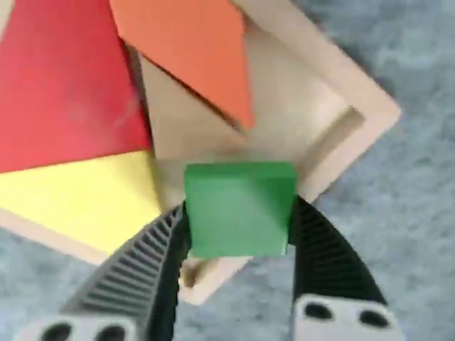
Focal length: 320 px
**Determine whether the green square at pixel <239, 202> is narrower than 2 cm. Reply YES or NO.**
NO

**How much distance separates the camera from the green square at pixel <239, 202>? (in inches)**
4.4

